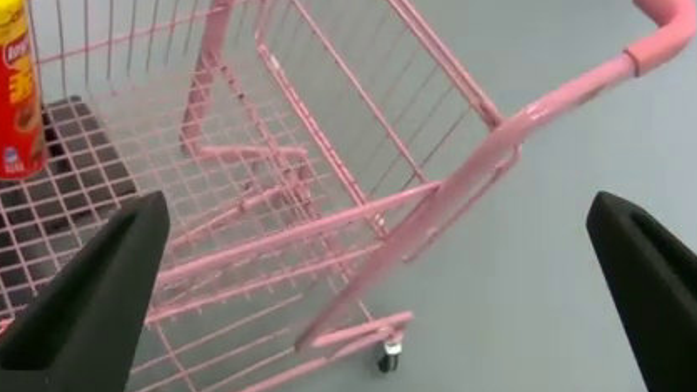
Operator: Which one is closer to the lens, the spot at x=445, y=389 or the spot at x=2, y=53, in this image?
Robot: spot at x=2, y=53
Operator: Is it the case that the spot at x=509, y=299 is closer to the camera than the spot at x=577, y=147?
Robot: Yep
Operator: How distant is the spot at x=445, y=389 from the spot at x=577, y=147? (Unit: mm) Number only.
Robot: 864
Operator: The spot at x=145, y=377 — depth? (Unit: mm) Number only.
Robot: 996
Operator: How far from the camera would you say the spot at x=536, y=287 is? (Unit: mm) Number only.
Robot: 1338
Operator: What's the range from the camera to the spot at x=521, y=386? (Unit: mm) Number only.
Robot: 1191
